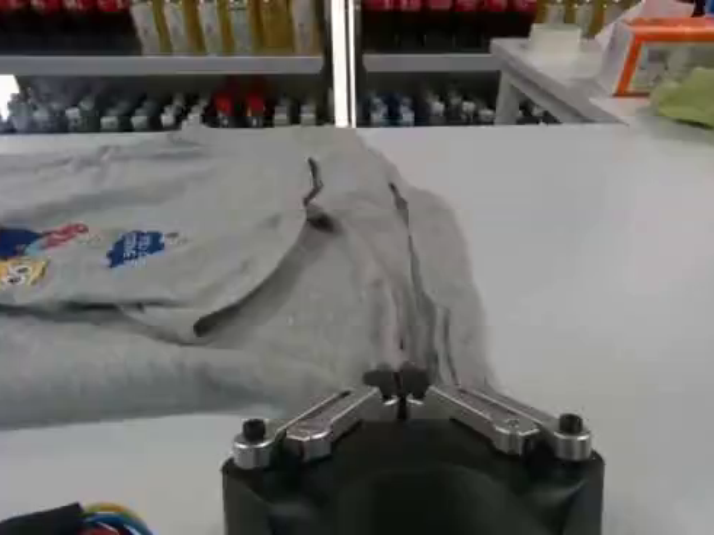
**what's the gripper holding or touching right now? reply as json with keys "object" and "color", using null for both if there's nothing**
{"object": "shirt", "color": "grey"}

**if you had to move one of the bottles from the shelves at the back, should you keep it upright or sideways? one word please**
upright

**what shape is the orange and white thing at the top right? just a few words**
rectangular, like a box

**Estimate depth: the T-shirt at [205, 276]. (in mm)**
298

